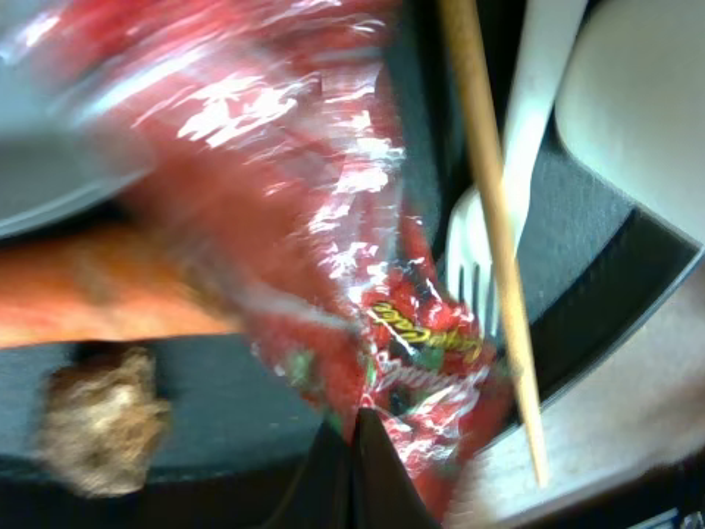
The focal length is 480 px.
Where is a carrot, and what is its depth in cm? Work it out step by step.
Position in the image: (93, 285)
Endpoints: (49, 240), (60, 341)
Span in the image = √((60 − 49)² + (341 − 240)²) = 102 px
True span ≈ 2.3 cm
Distance = focal length × true span / span in the image = 480 × 2.3 / 102 = 10.8 cm
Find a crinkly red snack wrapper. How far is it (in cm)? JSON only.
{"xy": [240, 83], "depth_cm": 10.1}
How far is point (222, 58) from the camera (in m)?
0.099
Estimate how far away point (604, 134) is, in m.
0.131
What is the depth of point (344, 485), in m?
0.067
